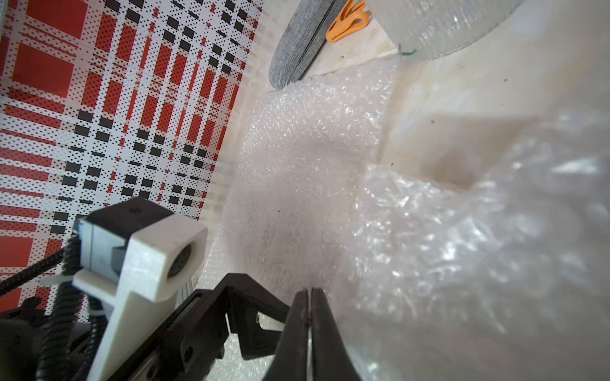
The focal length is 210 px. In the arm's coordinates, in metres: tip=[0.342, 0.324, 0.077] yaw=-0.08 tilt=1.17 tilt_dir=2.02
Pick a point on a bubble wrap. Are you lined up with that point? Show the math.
Bubble wrap: at (471, 292)
Spot straight below the gripper: (385, 307)
Gap right in the image ≈ 0.048 m
Gap up in the image ≈ 0.007 m
Image right, in the arm's axes = (cos(yaw), sin(yaw)) = (cos(-0.08), sin(-0.08)) = (0.997, -0.080)
Image up, in the arm's axes = (-sin(yaw), cos(yaw)) = (0.080, 0.997)
Move = gap right × image right + gap up × image up = 0.048 × (0.997, -0.080) + 0.007 × (0.080, 0.997) = (0.048, 0.003) m
New position = tip + move = (0.342, 0.324) + (0.048, 0.003) = (0.390, 0.327) m
Distance to move = √(0.048² + 0.003²) = 0.048 m
Lined up (within 0.02 m)? 0.048 ≥ 0.02, so no
